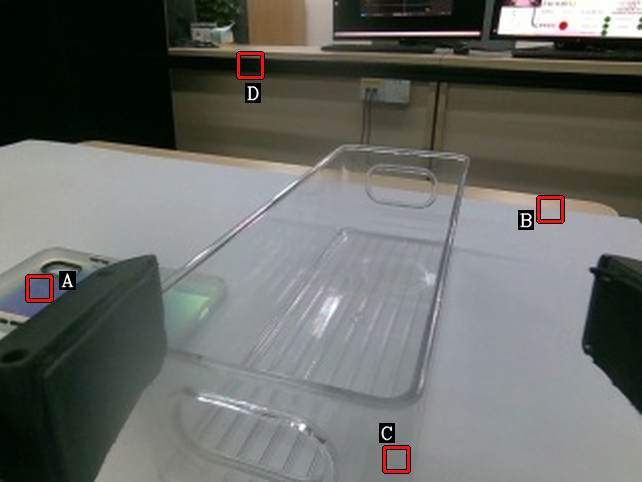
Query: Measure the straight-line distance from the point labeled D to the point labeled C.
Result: Approx. 139.8 cm
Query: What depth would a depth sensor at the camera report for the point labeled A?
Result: Approx. 29.4 cm
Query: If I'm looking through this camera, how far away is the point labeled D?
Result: Approx. 135.7 cm
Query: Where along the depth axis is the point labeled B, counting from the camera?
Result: Approx. 40.4 cm
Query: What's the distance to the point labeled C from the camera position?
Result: Approx. 12.1 cm
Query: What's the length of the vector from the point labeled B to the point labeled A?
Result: Approx. 42.3 cm
